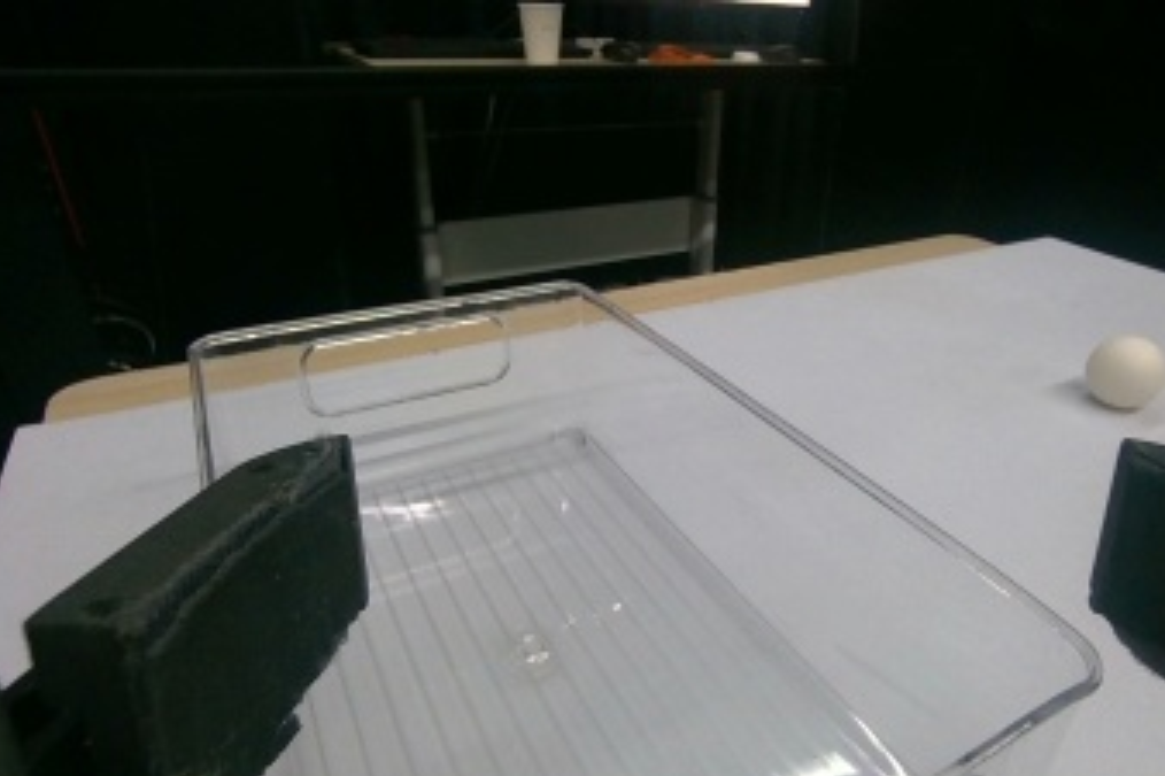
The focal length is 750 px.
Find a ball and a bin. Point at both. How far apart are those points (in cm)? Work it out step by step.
Ball: at (1125, 370), depth ≈ 40.3 cm
Bin: at (622, 605), depth ≈ 27.7 cm
Difference across the image ≈ 28.2 cm
Depth difference = 40.3 − 27.7 = 12.6 cm
Straight-line distance = √(difference across the image² + depth difference²) = √(28.2² + 12.6²) = 30.9 cm
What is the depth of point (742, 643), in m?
0.262
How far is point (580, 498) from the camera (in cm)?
33.4
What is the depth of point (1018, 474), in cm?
36.7
